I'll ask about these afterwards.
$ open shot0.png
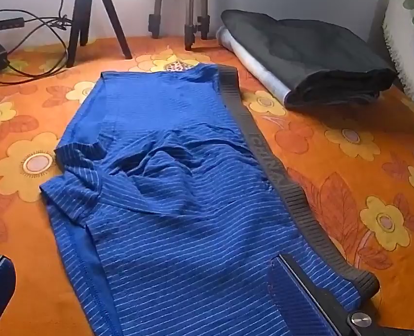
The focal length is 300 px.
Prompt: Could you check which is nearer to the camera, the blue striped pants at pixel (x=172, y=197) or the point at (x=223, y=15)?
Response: the blue striped pants at pixel (x=172, y=197)

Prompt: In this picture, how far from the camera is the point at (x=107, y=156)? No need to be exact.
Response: approximately 286 mm

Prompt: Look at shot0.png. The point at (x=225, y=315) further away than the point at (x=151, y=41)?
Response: no

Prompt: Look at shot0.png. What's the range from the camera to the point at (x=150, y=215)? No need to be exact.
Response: approximately 237 mm

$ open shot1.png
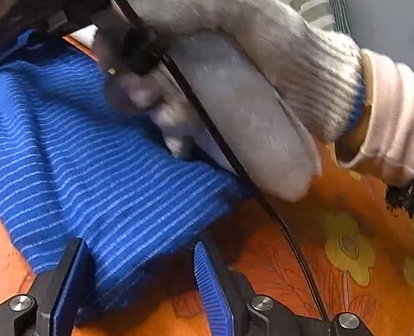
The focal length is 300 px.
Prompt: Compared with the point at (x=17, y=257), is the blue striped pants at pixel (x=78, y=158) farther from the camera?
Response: yes

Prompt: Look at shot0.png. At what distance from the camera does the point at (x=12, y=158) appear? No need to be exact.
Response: approximately 276 mm

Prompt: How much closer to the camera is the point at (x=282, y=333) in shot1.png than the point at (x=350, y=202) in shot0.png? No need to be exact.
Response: 237 mm

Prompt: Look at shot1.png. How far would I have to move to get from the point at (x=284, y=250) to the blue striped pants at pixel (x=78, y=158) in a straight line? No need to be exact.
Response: approximately 143 mm

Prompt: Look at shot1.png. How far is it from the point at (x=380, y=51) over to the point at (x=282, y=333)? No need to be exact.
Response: approximately 1501 mm

